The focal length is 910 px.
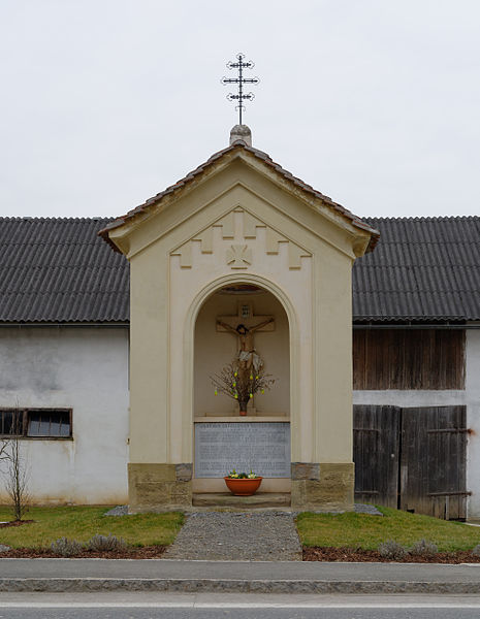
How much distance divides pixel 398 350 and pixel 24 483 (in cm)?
819

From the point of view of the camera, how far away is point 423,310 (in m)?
18.9

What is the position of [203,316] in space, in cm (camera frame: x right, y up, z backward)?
(-64, -12, -1622)

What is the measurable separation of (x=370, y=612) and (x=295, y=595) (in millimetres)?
935

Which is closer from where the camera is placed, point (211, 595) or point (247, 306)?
point (211, 595)

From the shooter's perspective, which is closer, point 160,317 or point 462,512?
point 160,317

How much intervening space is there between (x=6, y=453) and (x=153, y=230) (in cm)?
640

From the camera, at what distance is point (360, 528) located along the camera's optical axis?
12.7 m

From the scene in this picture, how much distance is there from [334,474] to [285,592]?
452 cm

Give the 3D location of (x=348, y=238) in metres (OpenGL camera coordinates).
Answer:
(1.66, 1.08, -13.98)

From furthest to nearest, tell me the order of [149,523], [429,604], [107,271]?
1. [107,271]
2. [149,523]
3. [429,604]

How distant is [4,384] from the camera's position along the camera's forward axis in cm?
1923

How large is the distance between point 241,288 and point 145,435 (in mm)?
3433

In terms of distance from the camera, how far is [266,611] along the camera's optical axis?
859 cm

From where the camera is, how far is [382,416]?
18.6 m

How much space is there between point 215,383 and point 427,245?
25.3 feet

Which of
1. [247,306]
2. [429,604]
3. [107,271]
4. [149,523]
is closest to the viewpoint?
[429,604]

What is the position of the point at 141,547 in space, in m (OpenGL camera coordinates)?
(-1.22, -2.96, -11.32)

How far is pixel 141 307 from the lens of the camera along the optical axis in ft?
45.9

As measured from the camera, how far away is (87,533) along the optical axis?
12250mm

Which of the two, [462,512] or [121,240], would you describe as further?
[462,512]

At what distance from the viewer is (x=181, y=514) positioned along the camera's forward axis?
1341 centimetres

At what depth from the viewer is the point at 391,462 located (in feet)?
60.9
